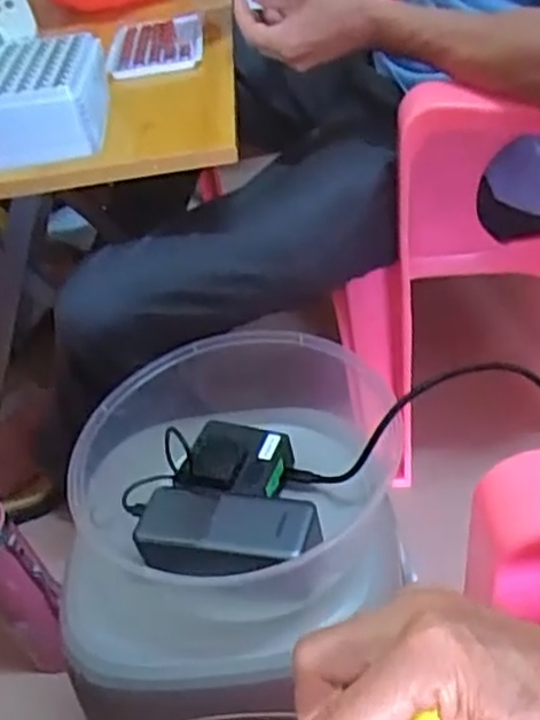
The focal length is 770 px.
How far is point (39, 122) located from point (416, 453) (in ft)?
1.930

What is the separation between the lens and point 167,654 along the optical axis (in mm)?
539

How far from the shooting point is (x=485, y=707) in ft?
0.740

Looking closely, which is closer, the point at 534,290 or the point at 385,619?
the point at 385,619

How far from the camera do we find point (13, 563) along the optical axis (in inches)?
29.76

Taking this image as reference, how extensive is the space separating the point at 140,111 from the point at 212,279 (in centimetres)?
24.7

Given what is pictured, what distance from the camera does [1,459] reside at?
104.0cm

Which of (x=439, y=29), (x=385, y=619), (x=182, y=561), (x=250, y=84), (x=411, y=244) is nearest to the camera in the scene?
(x=385, y=619)

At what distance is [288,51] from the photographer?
0.721 metres

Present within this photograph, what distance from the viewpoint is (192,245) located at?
27.59 inches

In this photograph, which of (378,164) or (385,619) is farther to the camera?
(378,164)

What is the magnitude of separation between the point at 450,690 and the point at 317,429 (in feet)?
1.452

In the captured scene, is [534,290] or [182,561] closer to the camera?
[182,561]

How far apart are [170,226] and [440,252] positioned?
1.545ft

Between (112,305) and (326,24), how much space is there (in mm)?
313

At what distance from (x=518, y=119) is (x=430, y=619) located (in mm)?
526

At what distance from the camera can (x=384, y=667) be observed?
0.769ft

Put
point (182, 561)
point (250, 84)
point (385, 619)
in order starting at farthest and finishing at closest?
point (250, 84) → point (182, 561) → point (385, 619)

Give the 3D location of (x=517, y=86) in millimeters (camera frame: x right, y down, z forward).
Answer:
(204, -224, 634)

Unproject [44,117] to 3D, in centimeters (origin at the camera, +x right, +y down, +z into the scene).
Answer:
(-18.1, -19.5, 65.3)

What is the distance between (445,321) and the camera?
1041 millimetres

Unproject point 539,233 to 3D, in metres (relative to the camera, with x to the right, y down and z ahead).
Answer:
(0.285, -0.134, 0.804)

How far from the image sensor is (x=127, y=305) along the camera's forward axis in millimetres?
695
